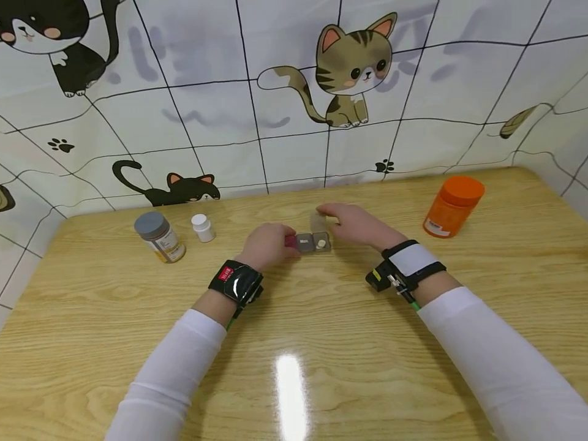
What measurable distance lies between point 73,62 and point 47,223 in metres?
0.409

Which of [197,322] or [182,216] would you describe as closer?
[197,322]

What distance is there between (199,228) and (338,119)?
1.032 ft

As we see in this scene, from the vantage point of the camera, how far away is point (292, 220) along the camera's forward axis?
572 mm

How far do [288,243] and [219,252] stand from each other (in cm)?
13.6

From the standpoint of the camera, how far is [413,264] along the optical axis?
36.8 centimetres

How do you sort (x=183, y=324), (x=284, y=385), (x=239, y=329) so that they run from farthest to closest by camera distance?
(x=239, y=329) > (x=284, y=385) > (x=183, y=324)

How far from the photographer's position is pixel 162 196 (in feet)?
1.956

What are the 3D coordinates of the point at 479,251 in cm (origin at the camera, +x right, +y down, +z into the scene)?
(29.2, 5.5, 51.2)

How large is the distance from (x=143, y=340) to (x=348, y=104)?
1.700 ft

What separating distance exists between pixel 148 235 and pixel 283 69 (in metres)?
0.340

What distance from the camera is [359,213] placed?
1.447 ft

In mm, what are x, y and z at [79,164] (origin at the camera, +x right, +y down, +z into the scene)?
(-376, -110, 465)

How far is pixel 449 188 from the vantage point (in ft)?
1.530

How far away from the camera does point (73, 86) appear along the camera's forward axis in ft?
1.126

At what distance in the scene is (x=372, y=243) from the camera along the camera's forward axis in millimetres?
404

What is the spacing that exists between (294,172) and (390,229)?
0.239m

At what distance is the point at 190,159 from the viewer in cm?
52.3

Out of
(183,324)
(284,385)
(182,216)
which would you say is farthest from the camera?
(182,216)

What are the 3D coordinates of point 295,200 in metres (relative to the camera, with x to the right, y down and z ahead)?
(0.002, -0.045, 0.609)

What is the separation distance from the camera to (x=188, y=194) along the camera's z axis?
1.970 feet

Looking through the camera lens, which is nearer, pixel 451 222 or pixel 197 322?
pixel 197 322

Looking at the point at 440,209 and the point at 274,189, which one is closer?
the point at 440,209
